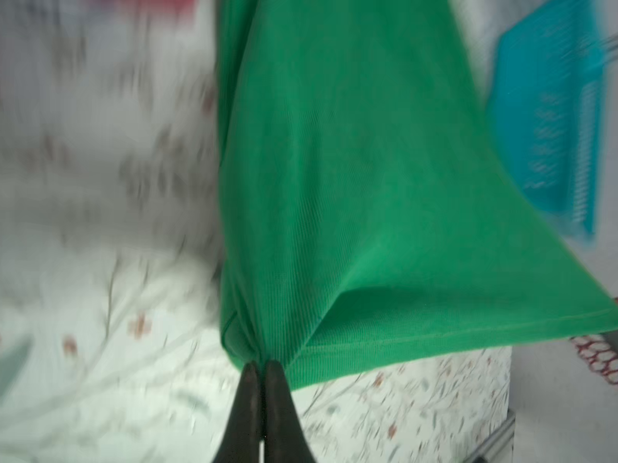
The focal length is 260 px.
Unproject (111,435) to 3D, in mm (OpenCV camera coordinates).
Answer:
(-105, 102, 123)

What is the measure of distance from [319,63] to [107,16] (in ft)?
0.378

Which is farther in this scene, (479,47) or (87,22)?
(479,47)

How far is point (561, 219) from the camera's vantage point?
403 millimetres

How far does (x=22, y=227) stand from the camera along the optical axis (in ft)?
0.314

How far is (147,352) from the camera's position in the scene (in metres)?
0.134

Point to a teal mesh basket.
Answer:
[542,120]

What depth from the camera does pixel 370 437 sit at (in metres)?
0.282

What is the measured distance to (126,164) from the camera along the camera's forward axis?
0.122m

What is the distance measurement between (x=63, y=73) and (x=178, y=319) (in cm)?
13.0

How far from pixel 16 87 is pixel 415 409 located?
44.0 cm

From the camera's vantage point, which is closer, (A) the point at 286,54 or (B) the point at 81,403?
(B) the point at 81,403

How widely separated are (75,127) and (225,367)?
155 mm

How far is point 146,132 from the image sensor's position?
128mm

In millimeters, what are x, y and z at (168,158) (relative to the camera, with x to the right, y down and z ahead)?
(-80, -39, 136)

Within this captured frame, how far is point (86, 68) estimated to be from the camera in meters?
0.109

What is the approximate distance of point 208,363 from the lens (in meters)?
0.158
